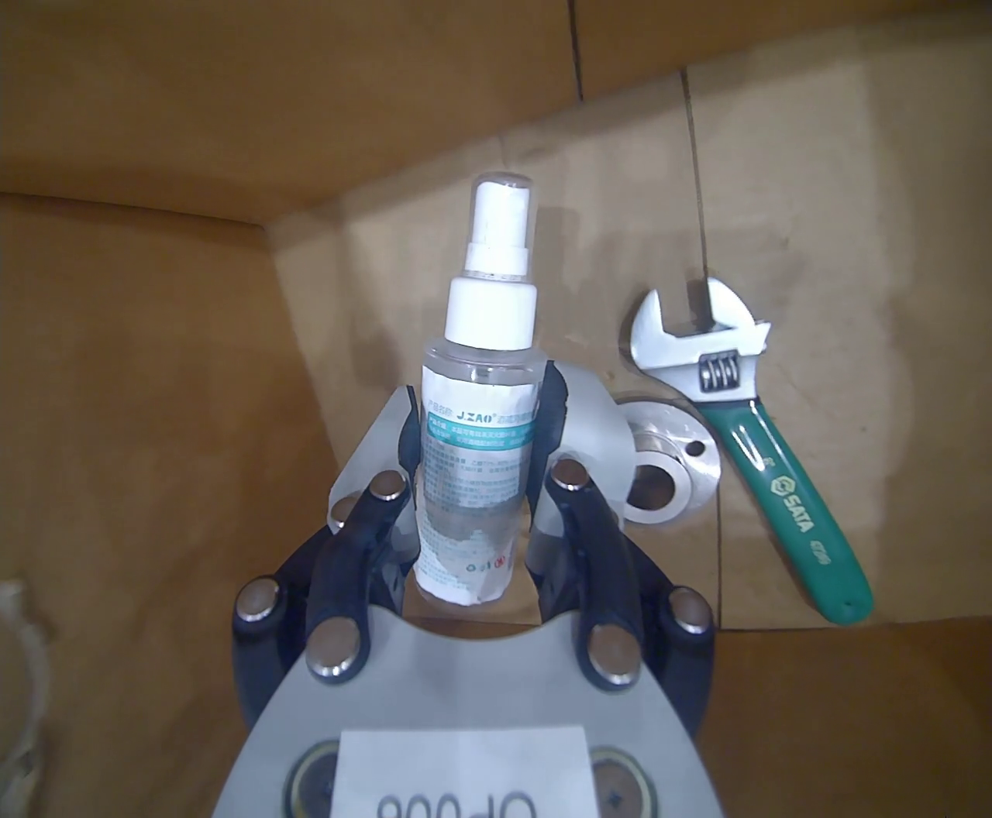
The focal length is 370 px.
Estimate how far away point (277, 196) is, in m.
0.144
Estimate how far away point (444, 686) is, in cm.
5.3
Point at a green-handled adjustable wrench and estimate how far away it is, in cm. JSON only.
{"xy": [711, 367], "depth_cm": 12.2}
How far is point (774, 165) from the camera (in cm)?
10.7
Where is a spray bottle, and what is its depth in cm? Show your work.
Pixel: (483, 373)
Opposite edges: (422, 379), (537, 397)
Size in pixels = √((537 − 422)² + (397 − 379)²) = 116 px
Actual size ≈ 3.4 cm
Depth = focal length × actual size ÷ size in pixels = 370 × 3.4 ÷ 116 = 10.8 cm
